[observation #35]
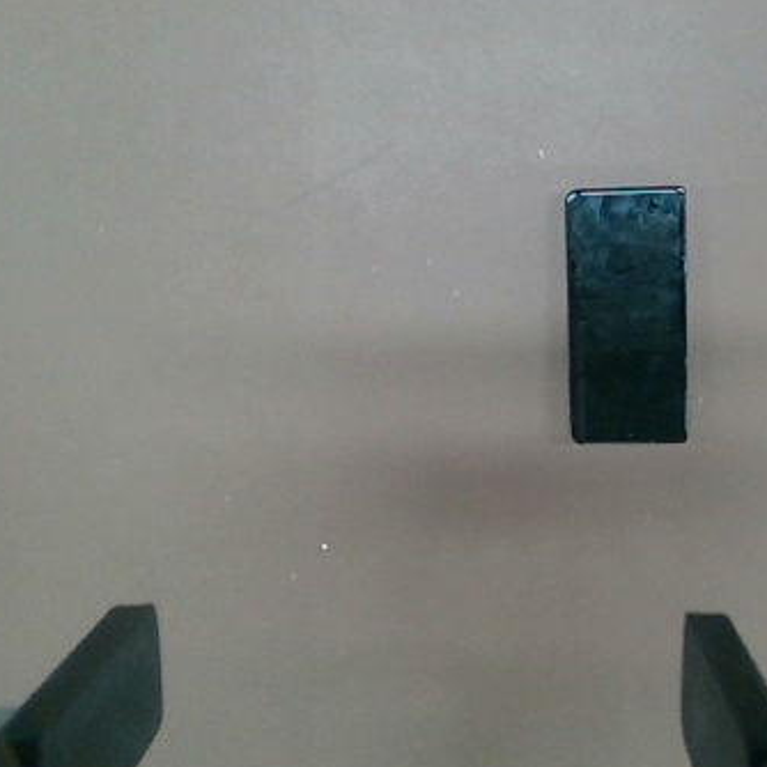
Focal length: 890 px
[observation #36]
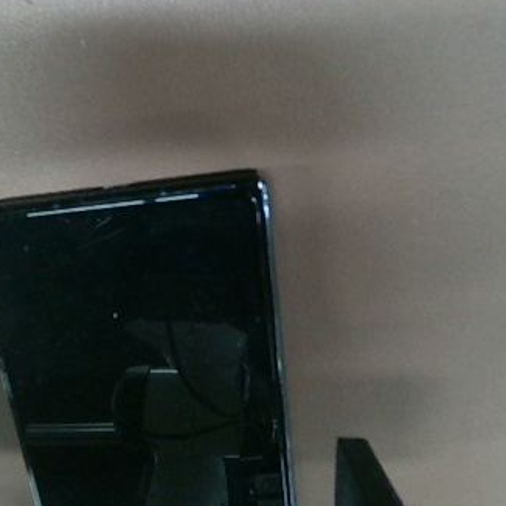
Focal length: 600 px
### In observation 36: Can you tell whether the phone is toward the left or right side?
left

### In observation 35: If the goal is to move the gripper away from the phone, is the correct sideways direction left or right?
left

